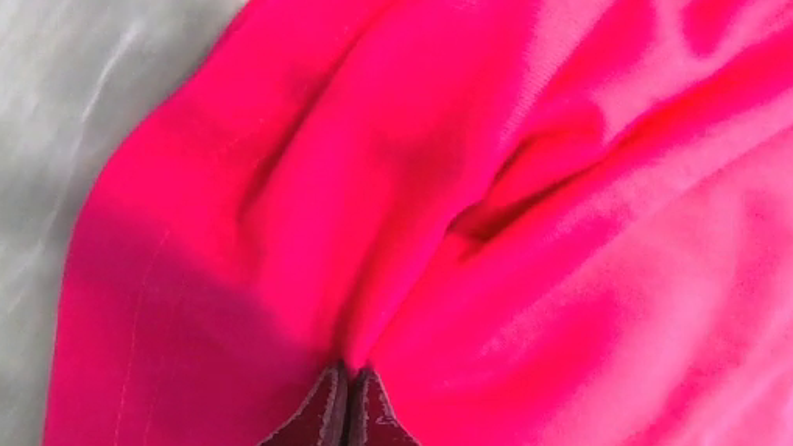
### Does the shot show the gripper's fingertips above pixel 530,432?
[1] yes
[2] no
1

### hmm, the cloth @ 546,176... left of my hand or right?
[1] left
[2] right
2

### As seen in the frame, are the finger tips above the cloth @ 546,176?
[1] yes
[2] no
2

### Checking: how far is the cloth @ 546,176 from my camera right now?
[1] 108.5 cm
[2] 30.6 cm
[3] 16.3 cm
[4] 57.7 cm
3

